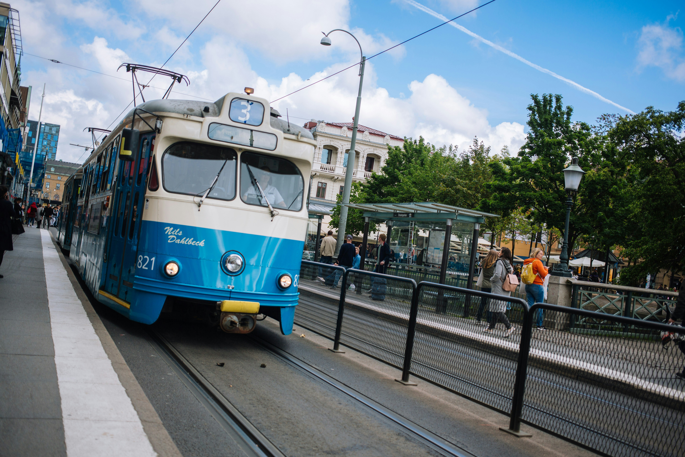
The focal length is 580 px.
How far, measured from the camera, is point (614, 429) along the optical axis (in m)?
4.43

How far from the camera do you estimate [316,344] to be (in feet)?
28.1

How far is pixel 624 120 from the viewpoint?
19.0 meters

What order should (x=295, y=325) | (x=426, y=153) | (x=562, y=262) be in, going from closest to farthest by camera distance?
(x=295, y=325) < (x=562, y=262) < (x=426, y=153)

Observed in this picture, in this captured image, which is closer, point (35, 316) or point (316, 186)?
point (35, 316)

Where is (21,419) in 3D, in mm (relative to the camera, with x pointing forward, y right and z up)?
(3773, -2084, -1240)

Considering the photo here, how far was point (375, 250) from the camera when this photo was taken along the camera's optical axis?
64.2 ft

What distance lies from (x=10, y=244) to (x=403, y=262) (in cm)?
1091

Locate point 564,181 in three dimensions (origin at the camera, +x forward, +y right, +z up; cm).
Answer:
(1992, 760, 161)

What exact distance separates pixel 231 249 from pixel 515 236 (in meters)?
46.1

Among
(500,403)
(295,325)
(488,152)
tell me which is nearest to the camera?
(500,403)

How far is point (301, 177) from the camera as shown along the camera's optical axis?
7.80m

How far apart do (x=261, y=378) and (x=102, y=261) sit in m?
3.96

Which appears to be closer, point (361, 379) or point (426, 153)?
point (361, 379)

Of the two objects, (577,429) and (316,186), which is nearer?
(577,429)

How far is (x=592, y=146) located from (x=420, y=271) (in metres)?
14.5

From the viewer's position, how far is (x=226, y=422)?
4.54 meters

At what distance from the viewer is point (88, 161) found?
14.3 metres

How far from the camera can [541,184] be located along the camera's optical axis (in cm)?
2702

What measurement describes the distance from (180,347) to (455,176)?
99.5 feet

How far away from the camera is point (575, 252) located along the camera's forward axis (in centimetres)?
5597

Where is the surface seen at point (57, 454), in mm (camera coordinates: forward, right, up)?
(3293, -1612, -1278)

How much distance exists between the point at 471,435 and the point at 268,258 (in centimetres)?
336
